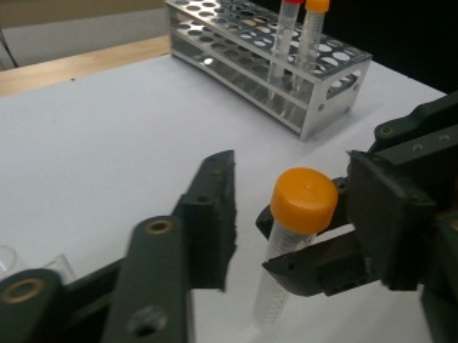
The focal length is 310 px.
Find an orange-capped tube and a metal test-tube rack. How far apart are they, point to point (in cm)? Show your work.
Orange-capped tube: pixel (305, 195), depth ≈ 10.0 cm
Metal test-tube rack: pixel (221, 29), depth ≈ 34.7 cm
Offset across the image ≈ 17.7 cm
Depth offset = 34.7 − 10.0 = 24.7 cm
Distance = √(offset across the image² + depth offset²) = √(17.7² + 24.7²) = 30.4 cm
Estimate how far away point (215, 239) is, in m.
0.08
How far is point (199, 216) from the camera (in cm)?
7.4
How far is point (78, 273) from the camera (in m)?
0.21
